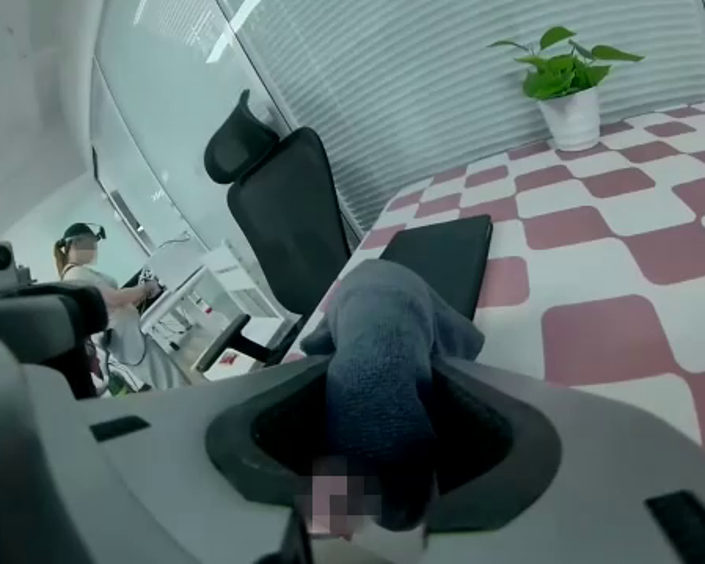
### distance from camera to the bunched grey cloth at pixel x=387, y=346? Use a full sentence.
The bunched grey cloth at pixel x=387, y=346 lies at roughly 9.4 cm from the camera.

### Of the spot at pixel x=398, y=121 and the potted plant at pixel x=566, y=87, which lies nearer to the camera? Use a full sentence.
Between the spot at pixel x=398, y=121 and the potted plant at pixel x=566, y=87, the lens is nearest to the potted plant at pixel x=566, y=87.

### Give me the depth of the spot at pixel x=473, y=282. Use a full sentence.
The spot at pixel x=473, y=282 is at a depth of 19.7 cm.

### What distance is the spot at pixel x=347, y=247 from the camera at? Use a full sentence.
Along the camera's viewing axis, the spot at pixel x=347, y=247 is 58.4 cm out.

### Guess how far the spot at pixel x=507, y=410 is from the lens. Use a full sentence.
The spot at pixel x=507, y=410 has a depth from the camera of 5.9 cm.

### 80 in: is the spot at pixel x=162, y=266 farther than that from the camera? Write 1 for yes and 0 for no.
0

